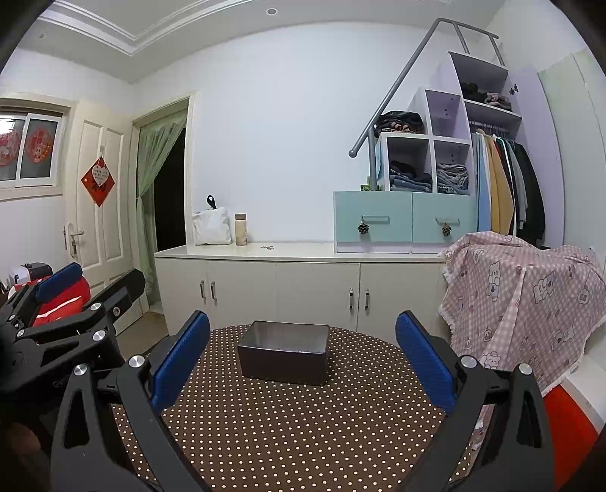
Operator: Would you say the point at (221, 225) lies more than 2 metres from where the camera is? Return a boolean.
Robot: false
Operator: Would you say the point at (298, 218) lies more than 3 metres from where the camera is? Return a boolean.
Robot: false
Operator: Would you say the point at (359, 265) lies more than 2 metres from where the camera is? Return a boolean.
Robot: false
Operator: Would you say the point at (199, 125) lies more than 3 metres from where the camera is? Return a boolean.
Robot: false
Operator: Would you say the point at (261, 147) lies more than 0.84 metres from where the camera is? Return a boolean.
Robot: true
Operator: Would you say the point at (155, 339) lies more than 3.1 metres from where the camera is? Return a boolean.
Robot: false
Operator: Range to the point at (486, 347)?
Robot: 0.50 metres
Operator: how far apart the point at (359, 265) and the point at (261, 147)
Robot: 1.02 metres
